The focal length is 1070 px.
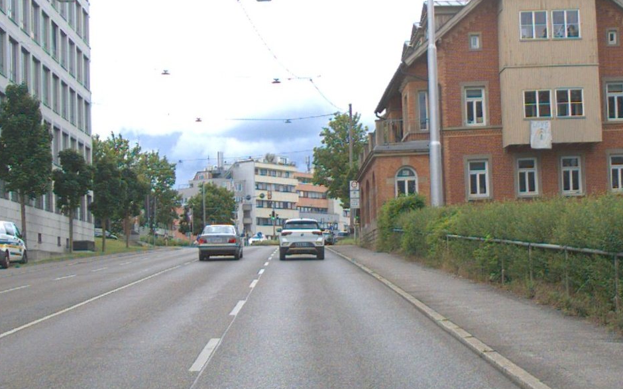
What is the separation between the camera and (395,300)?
19.3m

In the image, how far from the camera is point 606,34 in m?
51.2

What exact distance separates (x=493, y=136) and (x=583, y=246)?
3596 centimetres

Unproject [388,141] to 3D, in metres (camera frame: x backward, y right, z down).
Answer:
(-62.63, 4.52, -2.94)

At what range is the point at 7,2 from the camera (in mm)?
60671

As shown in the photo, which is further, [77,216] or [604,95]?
[77,216]

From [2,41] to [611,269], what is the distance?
51.5 m

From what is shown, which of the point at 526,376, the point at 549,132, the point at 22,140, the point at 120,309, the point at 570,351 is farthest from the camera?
the point at 22,140

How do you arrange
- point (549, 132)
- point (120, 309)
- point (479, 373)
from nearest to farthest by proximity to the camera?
point (479, 373)
point (120, 309)
point (549, 132)

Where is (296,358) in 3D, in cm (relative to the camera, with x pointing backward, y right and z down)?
(-1177, -16, 172)

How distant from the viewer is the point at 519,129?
49.4m

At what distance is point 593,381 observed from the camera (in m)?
9.41

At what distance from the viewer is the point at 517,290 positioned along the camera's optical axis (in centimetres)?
1950

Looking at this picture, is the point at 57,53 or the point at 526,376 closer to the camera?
the point at 526,376

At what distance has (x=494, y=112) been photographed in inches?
2002

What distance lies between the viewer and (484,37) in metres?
51.1

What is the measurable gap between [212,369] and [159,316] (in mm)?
6406

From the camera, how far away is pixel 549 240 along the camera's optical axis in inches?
702

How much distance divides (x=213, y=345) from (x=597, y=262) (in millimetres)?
5565

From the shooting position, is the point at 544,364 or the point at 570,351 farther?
the point at 570,351

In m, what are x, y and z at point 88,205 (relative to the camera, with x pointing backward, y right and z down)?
(-75.87, -15.76, 0.73)

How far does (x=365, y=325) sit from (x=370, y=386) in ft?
18.8

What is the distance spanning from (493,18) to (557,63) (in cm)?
380
